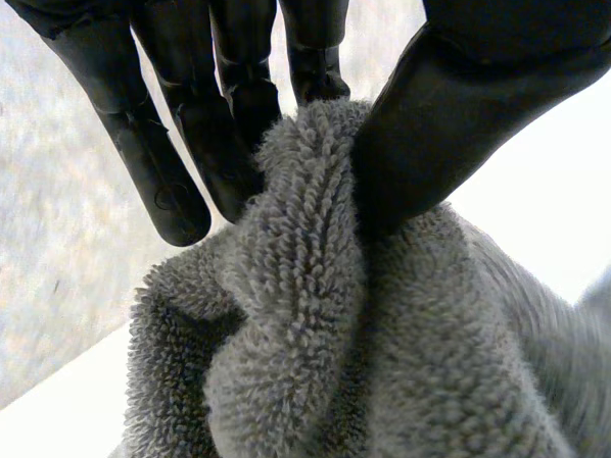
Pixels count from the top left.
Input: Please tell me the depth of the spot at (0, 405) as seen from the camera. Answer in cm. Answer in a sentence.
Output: Along the camera's viewing axis, the spot at (0, 405) is 49.5 centimetres out.
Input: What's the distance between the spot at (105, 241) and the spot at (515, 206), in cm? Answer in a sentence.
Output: distance from the spot at (105, 241) to the spot at (515, 206) is roughly 53.4 centimetres
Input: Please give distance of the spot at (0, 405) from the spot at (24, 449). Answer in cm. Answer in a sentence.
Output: Between the spot at (0, 405) and the spot at (24, 449), the distance is 13.2 centimetres.
